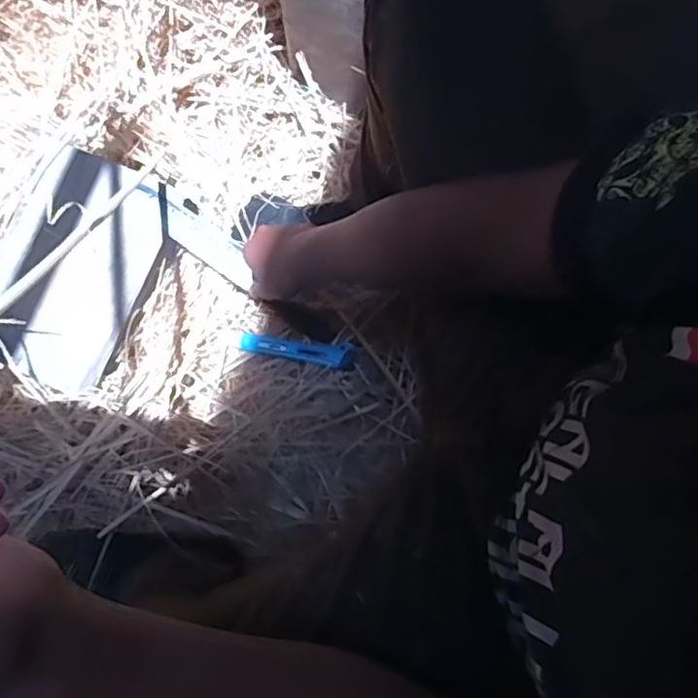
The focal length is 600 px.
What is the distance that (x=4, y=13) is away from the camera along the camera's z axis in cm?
79.0

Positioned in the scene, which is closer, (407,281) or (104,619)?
(104,619)

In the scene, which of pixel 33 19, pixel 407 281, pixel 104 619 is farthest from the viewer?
pixel 33 19

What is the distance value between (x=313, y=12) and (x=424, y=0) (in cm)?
35.9

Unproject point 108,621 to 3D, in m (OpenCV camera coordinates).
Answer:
(-0.097, 0.110, 0.242)

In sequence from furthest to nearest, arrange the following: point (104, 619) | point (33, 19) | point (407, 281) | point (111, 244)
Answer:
point (33, 19) → point (111, 244) → point (407, 281) → point (104, 619)

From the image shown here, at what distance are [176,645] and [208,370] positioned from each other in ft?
1.671

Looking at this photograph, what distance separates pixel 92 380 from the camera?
71.7 cm

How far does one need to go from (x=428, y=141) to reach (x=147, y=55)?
528 mm

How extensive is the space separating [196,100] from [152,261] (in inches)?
10.68

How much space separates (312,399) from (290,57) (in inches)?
18.90

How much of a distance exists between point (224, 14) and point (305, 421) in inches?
22.97

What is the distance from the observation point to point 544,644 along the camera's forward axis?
1.022ft

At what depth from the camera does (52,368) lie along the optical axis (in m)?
0.715

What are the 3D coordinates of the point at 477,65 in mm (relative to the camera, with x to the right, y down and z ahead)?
(97, -214, 453)

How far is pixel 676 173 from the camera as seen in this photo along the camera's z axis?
260mm

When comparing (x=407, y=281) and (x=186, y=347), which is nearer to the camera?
(x=407, y=281)

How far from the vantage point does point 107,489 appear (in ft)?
2.459

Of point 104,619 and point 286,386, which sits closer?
point 104,619

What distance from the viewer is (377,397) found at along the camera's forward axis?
78.2 centimetres

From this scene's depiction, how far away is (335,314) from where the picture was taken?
772 mm

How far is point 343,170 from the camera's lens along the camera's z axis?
2.845ft

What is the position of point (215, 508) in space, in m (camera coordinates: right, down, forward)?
(-0.169, 0.203, 0.760)
